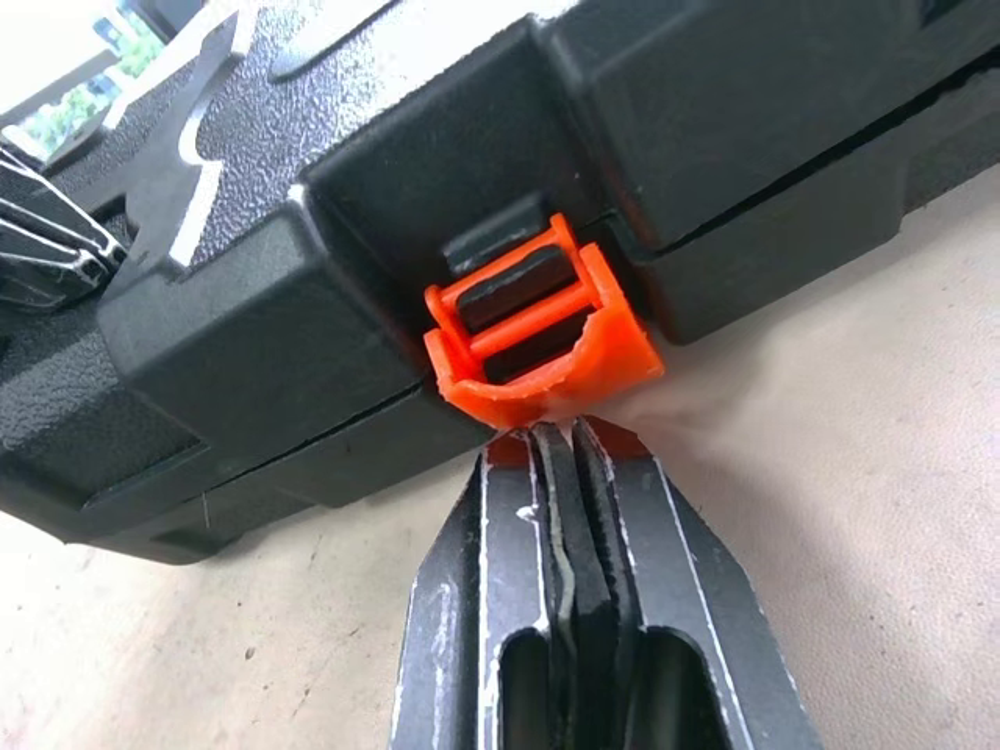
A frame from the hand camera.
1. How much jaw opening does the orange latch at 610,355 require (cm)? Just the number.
2.7
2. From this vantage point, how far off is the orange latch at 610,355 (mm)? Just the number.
80
